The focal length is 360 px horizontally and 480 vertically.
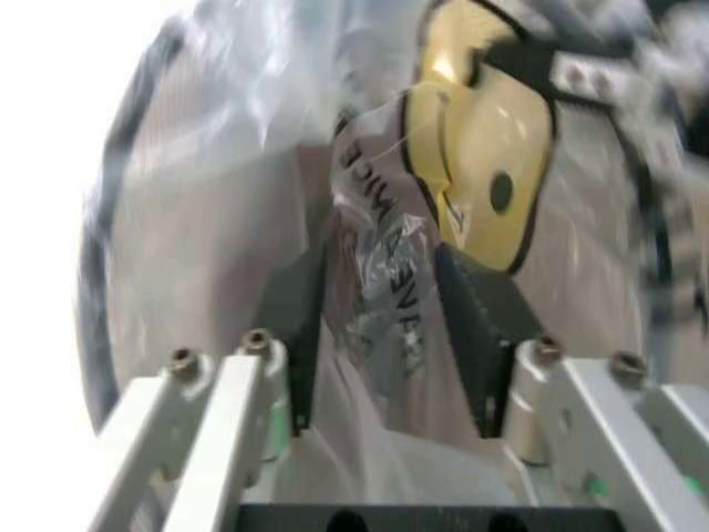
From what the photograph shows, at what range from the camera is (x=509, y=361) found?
91 millimetres

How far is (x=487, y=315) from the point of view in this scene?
9.8 centimetres
